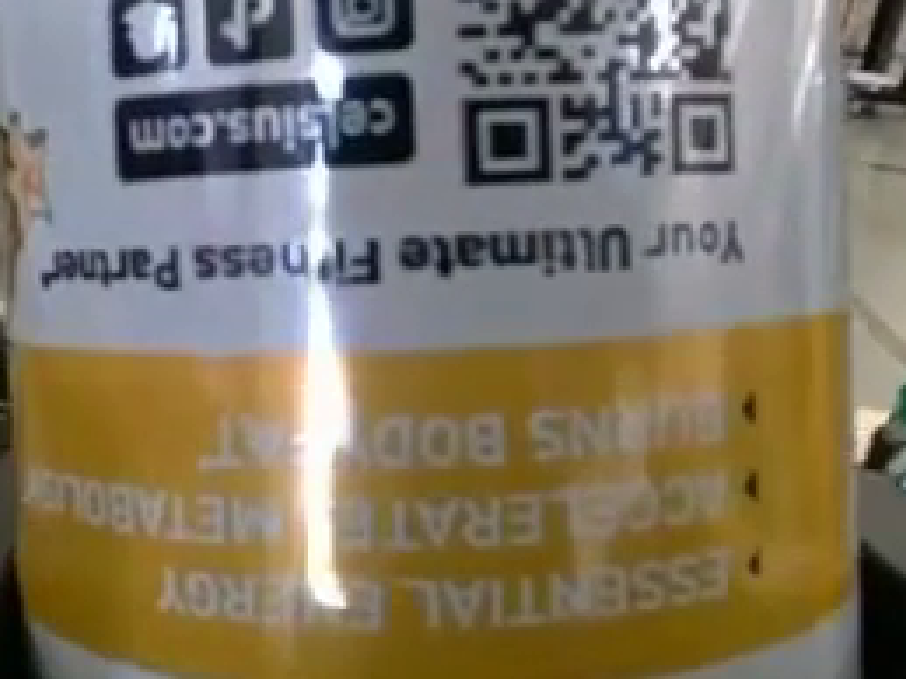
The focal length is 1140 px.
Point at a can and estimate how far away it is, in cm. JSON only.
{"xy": [421, 96], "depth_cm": 5.6}
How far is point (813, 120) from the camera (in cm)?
6.4
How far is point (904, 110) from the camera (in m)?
5.43
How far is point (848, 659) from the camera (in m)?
0.07
